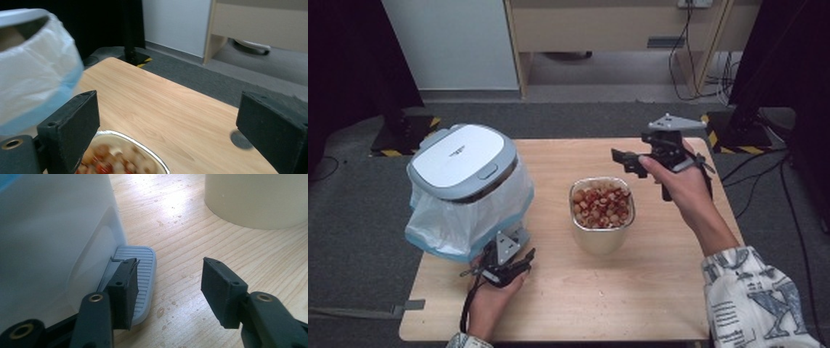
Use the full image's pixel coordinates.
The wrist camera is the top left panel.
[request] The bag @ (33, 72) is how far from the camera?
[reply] 0.225 meters
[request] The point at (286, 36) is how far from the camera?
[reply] 1.079 meters
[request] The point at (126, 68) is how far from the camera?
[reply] 0.589 meters
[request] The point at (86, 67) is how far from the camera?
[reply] 1.632 meters
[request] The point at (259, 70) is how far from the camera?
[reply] 1.466 meters
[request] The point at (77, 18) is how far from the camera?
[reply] 1.503 meters
